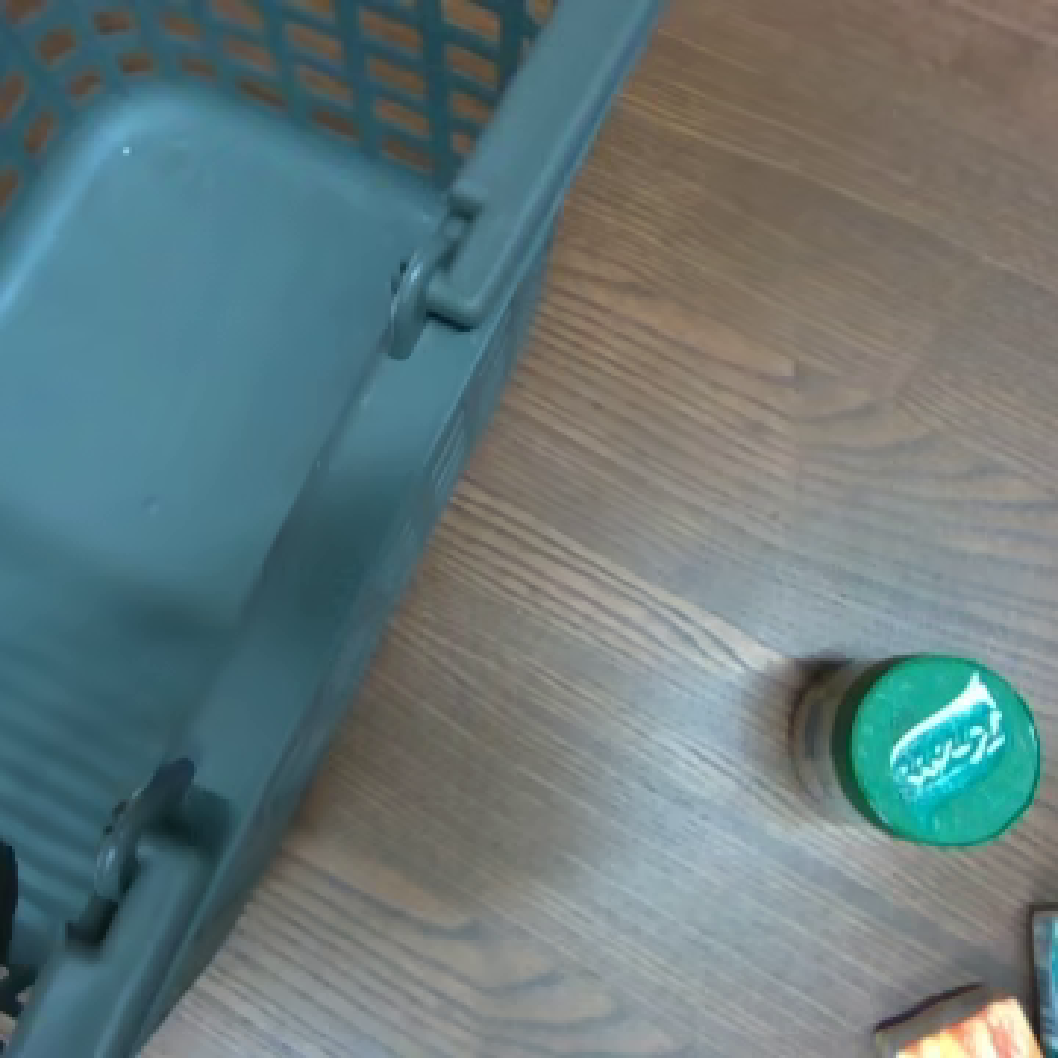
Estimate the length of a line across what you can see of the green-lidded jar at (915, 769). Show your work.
Actual size ~ 6.2 cm
Edges: (915, 656), (915, 841)
Size in the image = 841 - 656 = 185 px
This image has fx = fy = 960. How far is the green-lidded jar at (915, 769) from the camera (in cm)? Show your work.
Distance from the camera = focal length * actual size / size in the image = 960 * 6.2 / 185 = 32.2 cm
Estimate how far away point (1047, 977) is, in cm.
37.3
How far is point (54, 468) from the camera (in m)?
0.42
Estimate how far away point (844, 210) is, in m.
0.45
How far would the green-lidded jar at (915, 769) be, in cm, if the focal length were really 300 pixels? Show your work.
Distance from the camera = focal length * actual size / size in the image = 300 * 6.2 / 185 = 10.1 cm
